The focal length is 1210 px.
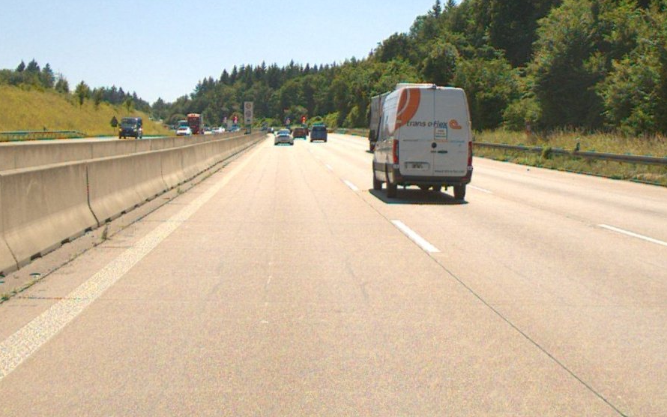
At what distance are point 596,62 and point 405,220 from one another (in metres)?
52.2

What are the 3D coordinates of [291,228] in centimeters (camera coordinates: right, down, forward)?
(-72, 32, 2045)

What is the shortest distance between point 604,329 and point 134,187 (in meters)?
16.2

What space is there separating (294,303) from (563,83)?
6615cm

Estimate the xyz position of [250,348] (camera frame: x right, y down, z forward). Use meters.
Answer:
(-0.62, 0.99, 9.16)

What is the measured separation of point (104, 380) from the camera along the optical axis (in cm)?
795

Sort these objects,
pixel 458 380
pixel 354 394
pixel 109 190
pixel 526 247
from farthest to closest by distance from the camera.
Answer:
1. pixel 109 190
2. pixel 526 247
3. pixel 458 380
4. pixel 354 394

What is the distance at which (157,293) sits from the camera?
12220 mm

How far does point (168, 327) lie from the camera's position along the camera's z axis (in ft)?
33.2

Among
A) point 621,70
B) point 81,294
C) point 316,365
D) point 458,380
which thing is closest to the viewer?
point 458,380

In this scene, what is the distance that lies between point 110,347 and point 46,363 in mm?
705

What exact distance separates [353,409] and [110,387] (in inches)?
65.4

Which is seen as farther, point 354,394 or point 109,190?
point 109,190

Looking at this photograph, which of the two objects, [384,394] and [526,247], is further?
[526,247]

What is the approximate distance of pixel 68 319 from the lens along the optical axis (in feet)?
34.4

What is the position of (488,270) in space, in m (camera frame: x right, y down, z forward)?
(1.87, 0.71, 14.67)

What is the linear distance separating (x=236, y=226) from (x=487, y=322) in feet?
35.4

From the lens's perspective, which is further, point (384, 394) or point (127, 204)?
point (127, 204)

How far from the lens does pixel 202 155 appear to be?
156 ft

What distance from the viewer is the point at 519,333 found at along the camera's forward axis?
10069 millimetres

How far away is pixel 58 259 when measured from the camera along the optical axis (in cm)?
1526

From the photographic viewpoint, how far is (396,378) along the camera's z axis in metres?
8.09

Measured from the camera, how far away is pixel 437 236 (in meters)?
19.5
